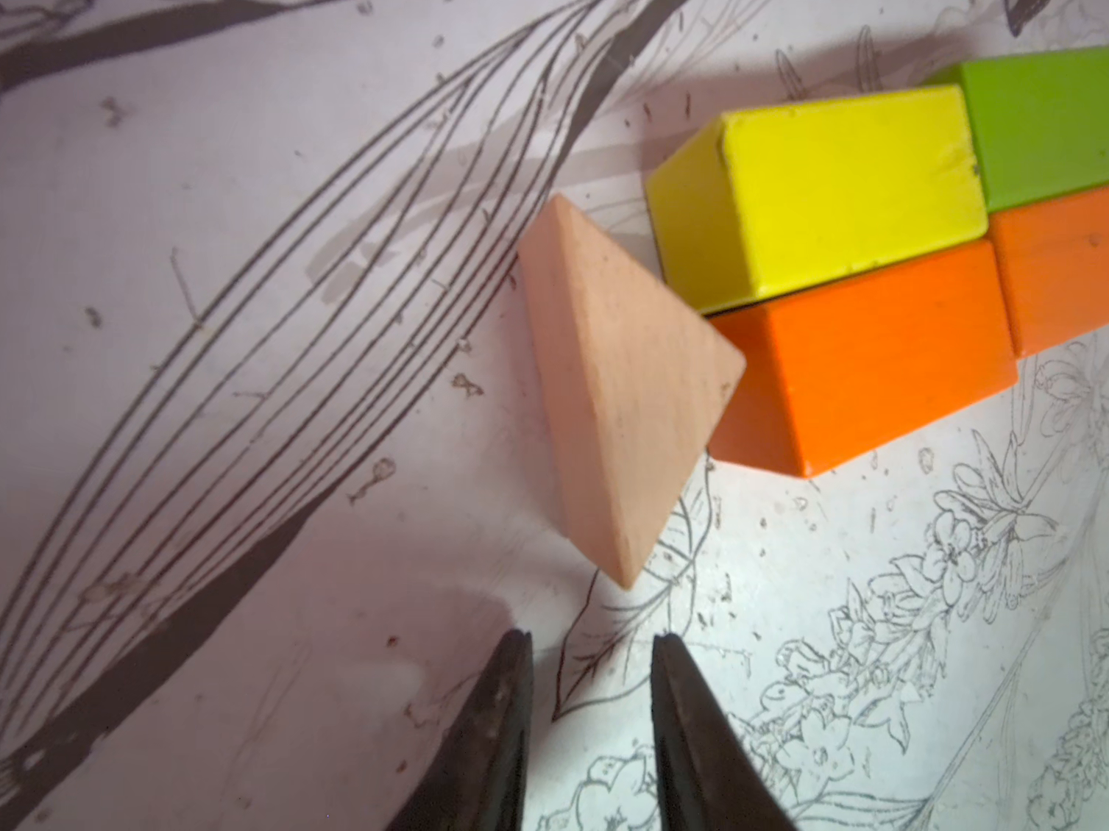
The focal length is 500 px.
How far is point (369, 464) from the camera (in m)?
0.091
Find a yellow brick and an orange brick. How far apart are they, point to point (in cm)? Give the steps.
Yellow brick: at (803, 195), depth ≈ 8.7 cm
Orange brick: at (876, 351), depth ≈ 9.1 cm
Difference across the image ≈ 3.0 cm
Depth difference = 9.1 − 8.7 = 0.4 cm
Distance = √(difference across the image² + depth difference²) = √(3.0² + 0.4²) = 3.0 cm
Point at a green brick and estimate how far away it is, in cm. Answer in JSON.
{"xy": [1057, 137], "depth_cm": 11.1}
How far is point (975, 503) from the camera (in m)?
0.142
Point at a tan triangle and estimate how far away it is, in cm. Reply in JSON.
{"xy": [641, 369], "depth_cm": 7.7}
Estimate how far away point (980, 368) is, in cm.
10.0
